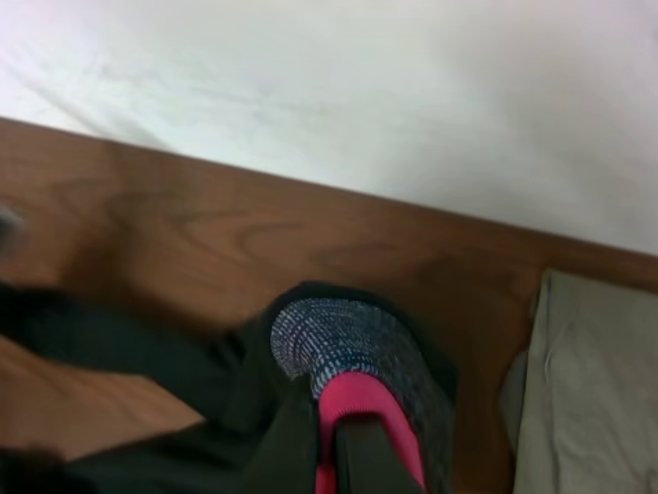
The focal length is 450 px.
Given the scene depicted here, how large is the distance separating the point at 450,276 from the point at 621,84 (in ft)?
0.882

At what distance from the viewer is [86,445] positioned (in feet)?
1.609

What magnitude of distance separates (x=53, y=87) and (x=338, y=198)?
0.423m

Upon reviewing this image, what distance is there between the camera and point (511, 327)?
519mm

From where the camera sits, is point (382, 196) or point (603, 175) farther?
point (382, 196)

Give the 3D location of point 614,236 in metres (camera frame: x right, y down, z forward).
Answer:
(0.342, -0.012, 0.534)

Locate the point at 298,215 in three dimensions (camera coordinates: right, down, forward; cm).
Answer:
(-4.1, -4.2, 60.5)

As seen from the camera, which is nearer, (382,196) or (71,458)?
(71,458)

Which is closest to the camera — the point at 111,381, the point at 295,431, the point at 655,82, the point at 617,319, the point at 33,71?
the point at 295,431

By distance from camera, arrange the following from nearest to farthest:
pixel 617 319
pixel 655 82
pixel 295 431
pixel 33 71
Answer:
pixel 295 431 < pixel 655 82 < pixel 617 319 < pixel 33 71

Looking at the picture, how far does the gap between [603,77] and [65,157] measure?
0.704m

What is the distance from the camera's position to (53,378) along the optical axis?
52.7cm

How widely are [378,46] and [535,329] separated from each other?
33.5 cm

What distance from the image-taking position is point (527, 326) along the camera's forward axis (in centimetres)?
51.7

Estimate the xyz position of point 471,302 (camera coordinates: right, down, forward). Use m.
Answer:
(0.170, 0.067, 0.535)

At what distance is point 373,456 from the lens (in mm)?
61

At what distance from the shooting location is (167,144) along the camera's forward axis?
2.140 feet

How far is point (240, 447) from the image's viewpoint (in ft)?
1.550

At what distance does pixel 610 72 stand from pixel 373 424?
39.9 cm

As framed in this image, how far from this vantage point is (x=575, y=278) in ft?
1.604

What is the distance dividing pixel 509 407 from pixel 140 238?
1.646 feet

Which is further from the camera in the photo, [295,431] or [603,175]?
[603,175]

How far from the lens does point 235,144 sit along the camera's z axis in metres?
0.602
